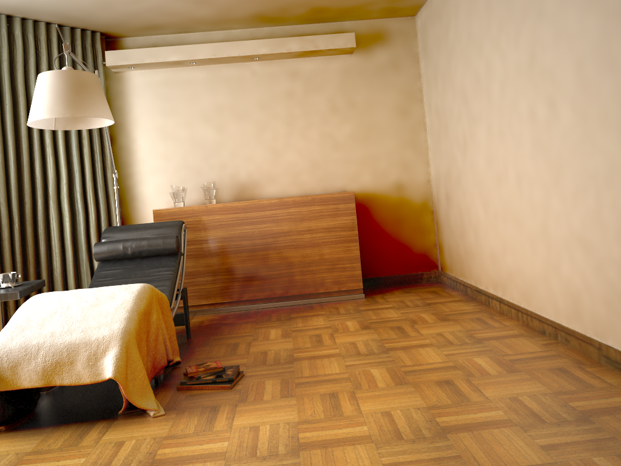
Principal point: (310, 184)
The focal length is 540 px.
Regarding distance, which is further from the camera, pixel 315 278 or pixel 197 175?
pixel 197 175

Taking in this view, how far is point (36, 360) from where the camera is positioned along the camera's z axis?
2.28 m

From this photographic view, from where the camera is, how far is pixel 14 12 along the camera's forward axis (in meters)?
4.05

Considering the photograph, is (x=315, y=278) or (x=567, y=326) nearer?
(x=567, y=326)

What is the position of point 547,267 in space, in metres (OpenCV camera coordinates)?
(1.28, 0.45, 2.90)

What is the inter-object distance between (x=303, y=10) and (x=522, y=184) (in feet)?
8.02

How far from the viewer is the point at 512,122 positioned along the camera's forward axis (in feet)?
10.4

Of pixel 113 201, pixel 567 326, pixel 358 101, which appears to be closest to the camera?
pixel 567 326

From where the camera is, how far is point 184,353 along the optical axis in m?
3.27

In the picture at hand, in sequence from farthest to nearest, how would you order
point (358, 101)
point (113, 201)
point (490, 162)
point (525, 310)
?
point (358, 101)
point (113, 201)
point (490, 162)
point (525, 310)

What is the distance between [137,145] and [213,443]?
3.37 meters

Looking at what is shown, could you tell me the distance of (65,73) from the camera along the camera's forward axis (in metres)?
2.86

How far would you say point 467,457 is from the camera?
1720 millimetres

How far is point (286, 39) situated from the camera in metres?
4.70

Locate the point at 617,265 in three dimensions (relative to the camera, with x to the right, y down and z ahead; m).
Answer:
(1.31, 0.34, 2.29)

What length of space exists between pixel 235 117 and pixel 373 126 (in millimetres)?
1275

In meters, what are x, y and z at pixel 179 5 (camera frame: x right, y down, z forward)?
(-1.03, -1.41, 4.20)

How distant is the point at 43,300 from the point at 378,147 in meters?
3.16

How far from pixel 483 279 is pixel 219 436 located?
2.45 metres

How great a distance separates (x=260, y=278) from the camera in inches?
174

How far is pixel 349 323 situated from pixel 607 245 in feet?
5.94

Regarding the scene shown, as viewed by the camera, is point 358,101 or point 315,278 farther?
point 358,101

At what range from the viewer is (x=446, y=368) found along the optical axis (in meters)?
2.58
